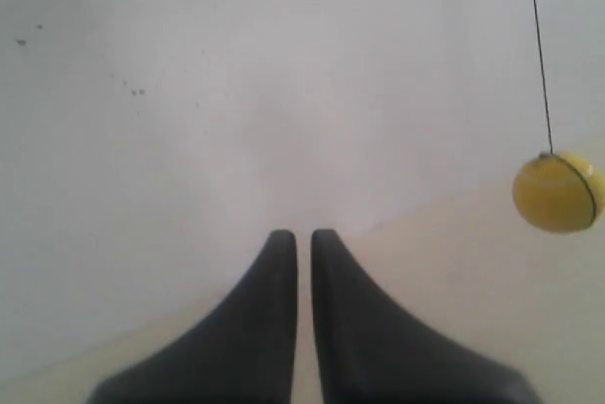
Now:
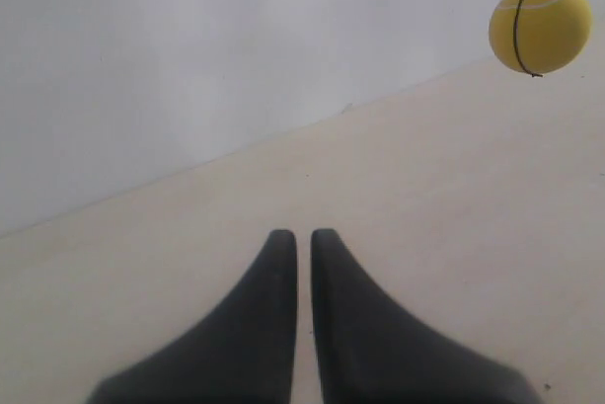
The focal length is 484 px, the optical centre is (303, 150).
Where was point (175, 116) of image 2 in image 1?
[209, 249]
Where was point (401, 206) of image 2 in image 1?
hidden
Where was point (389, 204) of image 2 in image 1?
hidden
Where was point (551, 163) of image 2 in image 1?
[575, 295]
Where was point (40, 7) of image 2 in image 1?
[95, 164]
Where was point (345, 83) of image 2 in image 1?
[369, 207]
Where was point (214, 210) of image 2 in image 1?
hidden
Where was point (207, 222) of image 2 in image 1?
hidden
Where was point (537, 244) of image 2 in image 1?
[569, 390]
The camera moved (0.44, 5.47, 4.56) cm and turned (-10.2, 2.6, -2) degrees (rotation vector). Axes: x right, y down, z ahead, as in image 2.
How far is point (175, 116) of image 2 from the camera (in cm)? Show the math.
Same point in image 1: (209, 249)
Lens distortion: small
Without the rotation = (209, 249) rotated by (10.2, -2.6, 2) degrees = (186, 158)
Parallax in y = 158 - 116 = 42 px
Pixels from centre = 158 - 150 = 8 px
Depth = (focal length · move down - pixels from centre · move ahead) / parallax = (484 · 5.47 - 8 · 4.56) / 42 = (2647.48 - 36.48) / 42 = 2611 / 42 = 62.2 cm
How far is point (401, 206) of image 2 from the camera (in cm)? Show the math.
Same point in image 1: hidden, so can't triangulate
Depth by eye ≈ 49.1 cm
